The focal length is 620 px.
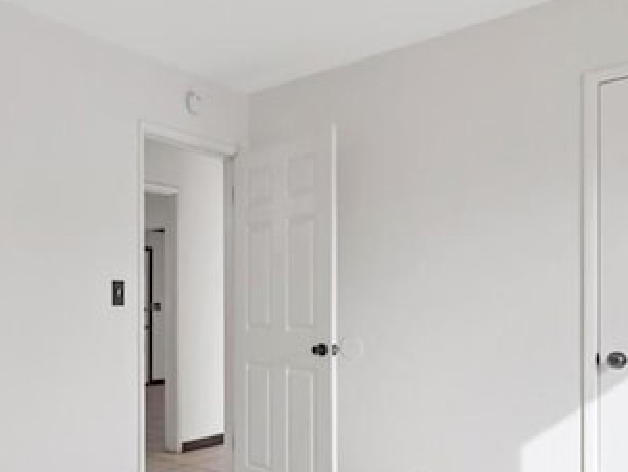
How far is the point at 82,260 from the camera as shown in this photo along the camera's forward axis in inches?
113

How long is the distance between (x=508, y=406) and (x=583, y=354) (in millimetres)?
398

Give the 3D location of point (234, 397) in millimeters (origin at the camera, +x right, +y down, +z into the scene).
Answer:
(-488, 985, 3725)

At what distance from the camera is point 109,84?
3083mm

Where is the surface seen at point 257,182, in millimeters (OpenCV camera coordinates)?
(-346, -307, 3689)

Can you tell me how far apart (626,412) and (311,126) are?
6.84ft

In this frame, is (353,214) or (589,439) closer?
(589,439)

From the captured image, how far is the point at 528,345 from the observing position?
9.94ft

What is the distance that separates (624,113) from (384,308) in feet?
4.35

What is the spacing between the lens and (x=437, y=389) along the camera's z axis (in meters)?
3.23

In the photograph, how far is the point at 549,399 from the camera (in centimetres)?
296

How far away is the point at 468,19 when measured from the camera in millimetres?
3208

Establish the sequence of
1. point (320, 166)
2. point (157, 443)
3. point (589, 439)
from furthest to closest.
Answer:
point (157, 443) > point (320, 166) > point (589, 439)

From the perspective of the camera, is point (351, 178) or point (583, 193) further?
point (351, 178)

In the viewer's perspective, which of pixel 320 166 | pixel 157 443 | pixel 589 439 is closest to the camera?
pixel 589 439

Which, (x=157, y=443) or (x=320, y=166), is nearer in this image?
(x=320, y=166)

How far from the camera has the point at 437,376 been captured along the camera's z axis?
3236mm

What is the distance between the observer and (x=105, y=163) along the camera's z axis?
9.95 feet

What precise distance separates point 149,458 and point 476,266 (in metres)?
2.88

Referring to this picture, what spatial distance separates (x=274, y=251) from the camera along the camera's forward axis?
11.7ft

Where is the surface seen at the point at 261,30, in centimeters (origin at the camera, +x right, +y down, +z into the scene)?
(-27, -100, 313)

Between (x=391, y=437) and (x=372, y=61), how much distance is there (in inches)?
78.3

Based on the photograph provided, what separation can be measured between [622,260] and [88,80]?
2484 millimetres
